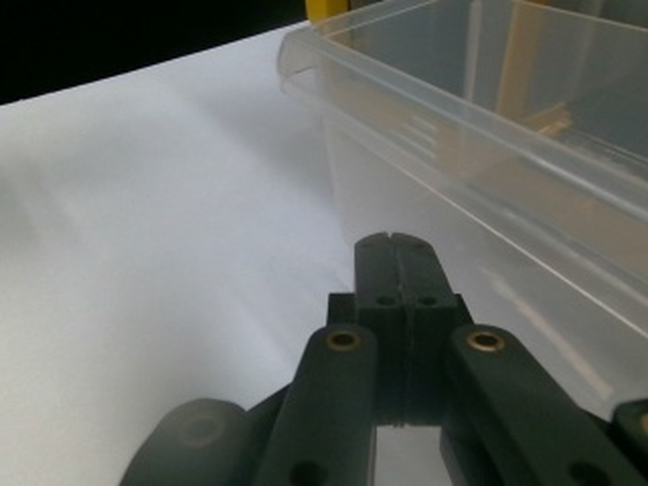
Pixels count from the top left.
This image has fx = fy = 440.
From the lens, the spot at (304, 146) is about 0.275 m away.
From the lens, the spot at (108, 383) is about 0.165 m away.
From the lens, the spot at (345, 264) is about 0.197 m away.
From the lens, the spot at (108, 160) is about 0.285 m away.
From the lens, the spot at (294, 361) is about 0.163 m away.
